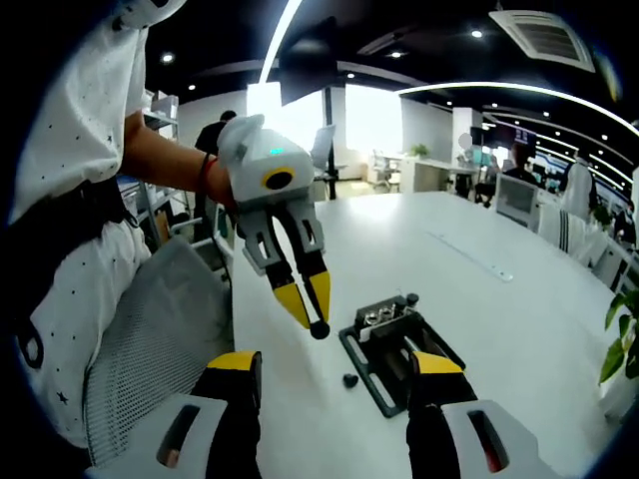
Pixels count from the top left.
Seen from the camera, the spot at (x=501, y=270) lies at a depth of 16.7 inches.
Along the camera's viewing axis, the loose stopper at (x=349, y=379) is 9.0 inches out.
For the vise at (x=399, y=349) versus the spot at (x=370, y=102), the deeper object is the spot at (x=370, y=102).
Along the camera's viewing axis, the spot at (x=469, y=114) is 132.9 inches out.
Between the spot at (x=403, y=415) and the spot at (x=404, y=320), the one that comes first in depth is the spot at (x=403, y=415).
